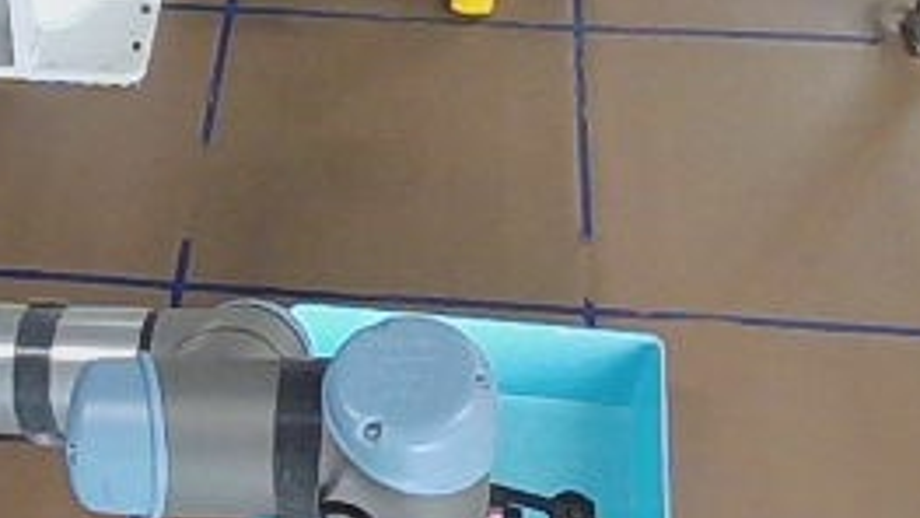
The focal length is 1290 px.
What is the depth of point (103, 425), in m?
0.576
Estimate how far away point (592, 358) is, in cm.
113.0
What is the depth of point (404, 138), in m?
1.368
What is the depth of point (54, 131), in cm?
137.1
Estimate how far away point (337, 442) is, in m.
0.565
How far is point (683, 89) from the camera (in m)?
1.411
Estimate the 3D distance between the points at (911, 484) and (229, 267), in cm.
65.5
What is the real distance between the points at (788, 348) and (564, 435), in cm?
24.2
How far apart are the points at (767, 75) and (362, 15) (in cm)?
45.6
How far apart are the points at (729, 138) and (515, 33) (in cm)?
26.7
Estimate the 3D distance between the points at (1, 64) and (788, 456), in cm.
91.1
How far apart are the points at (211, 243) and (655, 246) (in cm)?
44.1
